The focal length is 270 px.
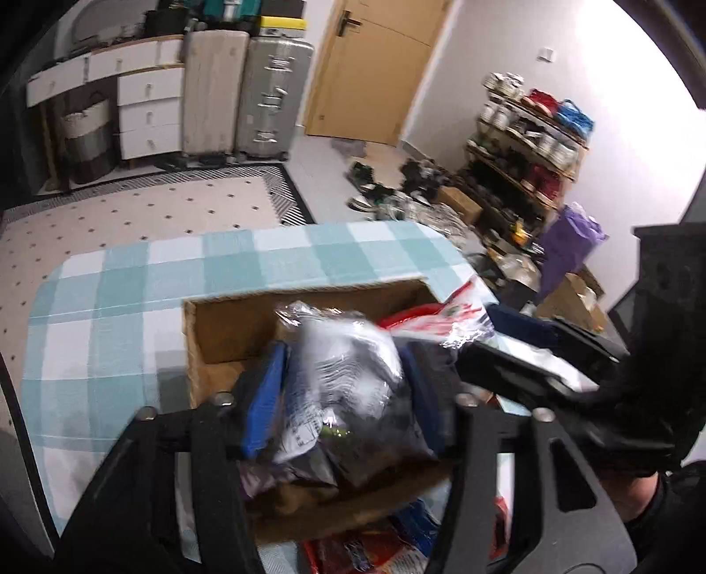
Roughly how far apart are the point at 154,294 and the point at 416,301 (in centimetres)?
35.2

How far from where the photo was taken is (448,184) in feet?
6.86

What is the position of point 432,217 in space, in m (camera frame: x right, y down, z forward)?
(0.574, -0.402, 1.740)

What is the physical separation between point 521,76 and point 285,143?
6.815 ft

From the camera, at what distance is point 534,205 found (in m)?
1.60

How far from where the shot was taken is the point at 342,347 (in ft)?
0.34

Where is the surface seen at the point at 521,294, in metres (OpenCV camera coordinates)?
(0.835, 0.083, 1.108)

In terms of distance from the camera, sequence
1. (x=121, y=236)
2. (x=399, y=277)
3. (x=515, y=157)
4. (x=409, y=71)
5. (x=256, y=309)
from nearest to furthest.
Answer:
(x=256, y=309), (x=399, y=277), (x=121, y=236), (x=515, y=157), (x=409, y=71)

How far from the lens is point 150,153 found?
4.456ft

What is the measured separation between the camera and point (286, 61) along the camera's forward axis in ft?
4.36

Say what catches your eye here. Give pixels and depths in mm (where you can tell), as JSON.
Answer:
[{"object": "open cardboard box", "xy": [230, 327], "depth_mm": 237}, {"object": "checked table", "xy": [110, 309]}]

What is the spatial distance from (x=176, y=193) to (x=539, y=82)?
2783 mm

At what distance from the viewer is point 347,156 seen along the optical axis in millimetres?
2327

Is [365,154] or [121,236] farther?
[365,154]

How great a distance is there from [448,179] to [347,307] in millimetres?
2180

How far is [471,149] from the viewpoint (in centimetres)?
181.1

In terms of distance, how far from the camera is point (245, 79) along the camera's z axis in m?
1.34

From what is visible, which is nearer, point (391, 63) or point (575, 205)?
point (575, 205)
